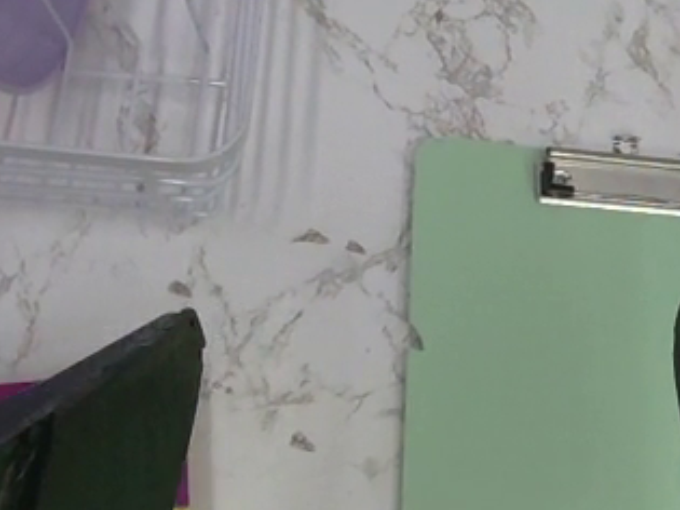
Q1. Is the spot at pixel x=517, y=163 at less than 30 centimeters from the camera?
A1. no

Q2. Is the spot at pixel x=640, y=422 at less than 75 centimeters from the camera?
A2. yes

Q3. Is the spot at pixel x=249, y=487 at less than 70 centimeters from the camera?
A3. yes

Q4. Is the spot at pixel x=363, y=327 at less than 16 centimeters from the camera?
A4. no

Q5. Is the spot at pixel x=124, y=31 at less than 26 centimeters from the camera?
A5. no

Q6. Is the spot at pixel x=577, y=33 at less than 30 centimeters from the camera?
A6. no

